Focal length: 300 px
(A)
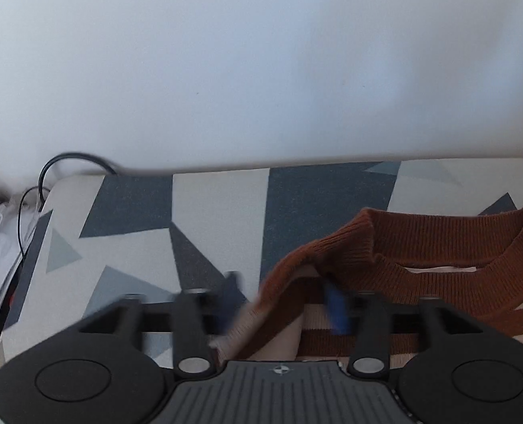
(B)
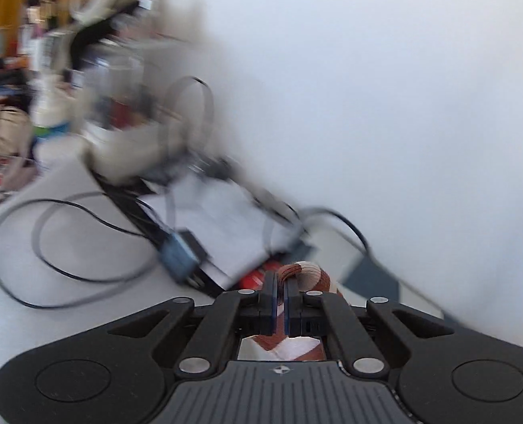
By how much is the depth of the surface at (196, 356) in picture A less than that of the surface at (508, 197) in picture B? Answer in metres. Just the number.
0.250
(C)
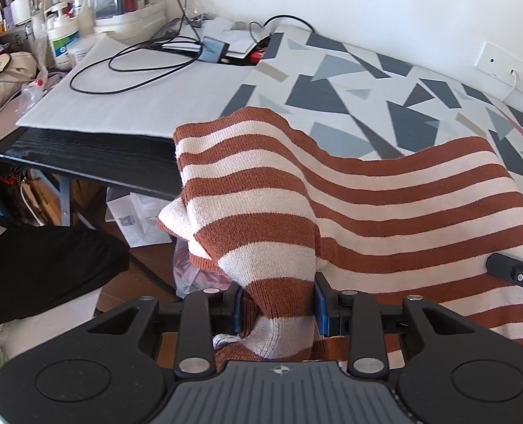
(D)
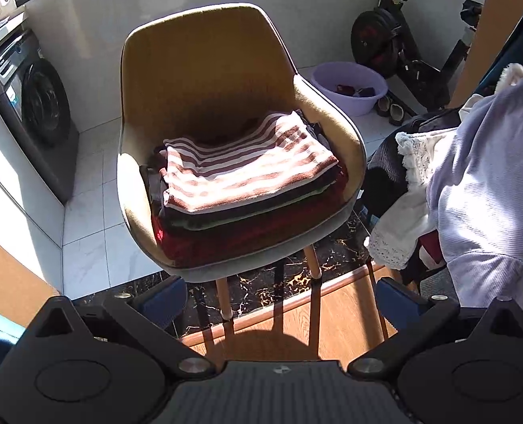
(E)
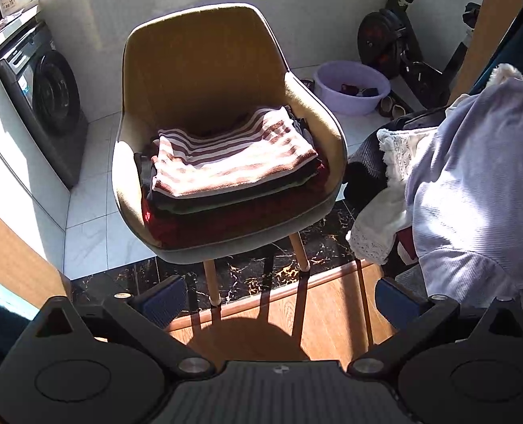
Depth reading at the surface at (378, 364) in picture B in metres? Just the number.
0.058
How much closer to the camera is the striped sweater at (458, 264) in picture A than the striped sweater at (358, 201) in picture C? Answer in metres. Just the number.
0.075
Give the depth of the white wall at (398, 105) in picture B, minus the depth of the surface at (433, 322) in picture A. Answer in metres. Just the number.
0.286
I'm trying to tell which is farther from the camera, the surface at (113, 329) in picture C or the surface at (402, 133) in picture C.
surface at (402, 133) in picture C
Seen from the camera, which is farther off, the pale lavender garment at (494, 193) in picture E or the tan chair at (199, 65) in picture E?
tan chair
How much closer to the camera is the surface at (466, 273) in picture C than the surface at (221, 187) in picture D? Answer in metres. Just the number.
0.457
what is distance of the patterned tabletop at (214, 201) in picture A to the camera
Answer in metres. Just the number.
0.246
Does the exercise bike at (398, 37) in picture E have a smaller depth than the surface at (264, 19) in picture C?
No
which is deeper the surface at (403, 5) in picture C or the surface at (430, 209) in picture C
surface at (403, 5) in picture C
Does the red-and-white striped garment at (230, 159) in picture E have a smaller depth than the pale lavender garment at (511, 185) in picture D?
No
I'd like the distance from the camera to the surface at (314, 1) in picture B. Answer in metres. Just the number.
0.346
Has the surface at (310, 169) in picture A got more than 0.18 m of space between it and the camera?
Yes
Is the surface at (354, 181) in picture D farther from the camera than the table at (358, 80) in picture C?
Yes
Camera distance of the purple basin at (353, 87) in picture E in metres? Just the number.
1.772
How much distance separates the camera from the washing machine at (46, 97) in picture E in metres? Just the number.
1.177
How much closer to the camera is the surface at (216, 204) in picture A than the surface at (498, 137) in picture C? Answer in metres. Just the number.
0.266
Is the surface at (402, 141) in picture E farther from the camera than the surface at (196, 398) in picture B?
Yes
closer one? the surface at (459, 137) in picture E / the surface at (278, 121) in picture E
surface at (459, 137) in picture E
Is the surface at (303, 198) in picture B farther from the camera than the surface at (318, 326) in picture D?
No
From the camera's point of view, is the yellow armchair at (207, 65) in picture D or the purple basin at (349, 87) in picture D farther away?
purple basin
